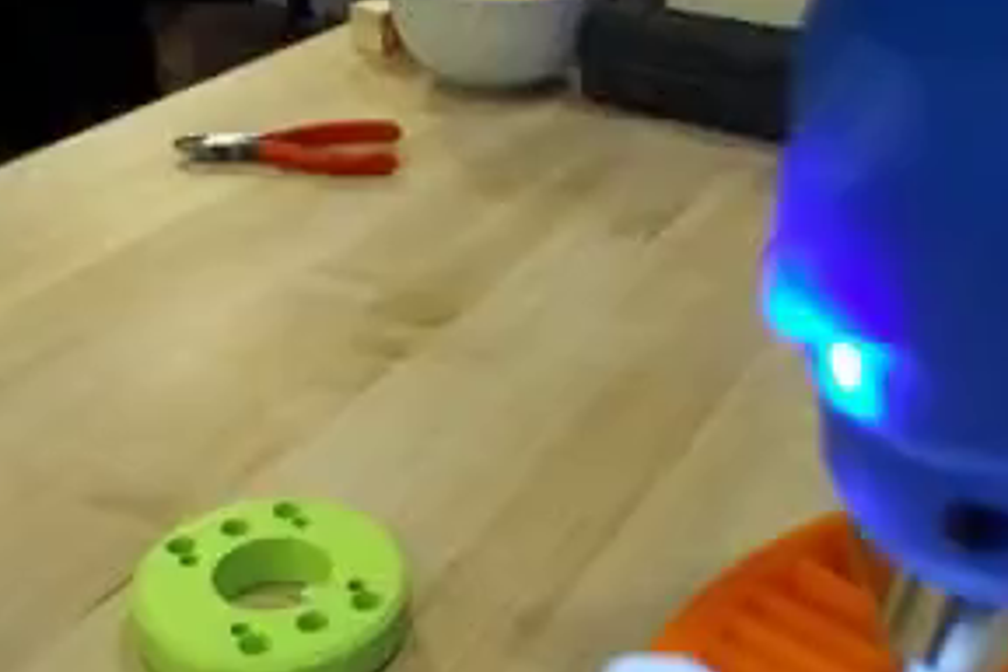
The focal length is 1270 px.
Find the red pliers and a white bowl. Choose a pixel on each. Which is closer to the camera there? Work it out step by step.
Red pliers: pixel (299, 148), depth: about 74.7 cm
White bowl: pixel (495, 43), depth: about 82.6 cm
Compare the depths: 74.7 < 82.6
Closer: red pliers
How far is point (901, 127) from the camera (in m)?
0.076
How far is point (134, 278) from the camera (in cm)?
62.5
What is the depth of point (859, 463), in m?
0.096
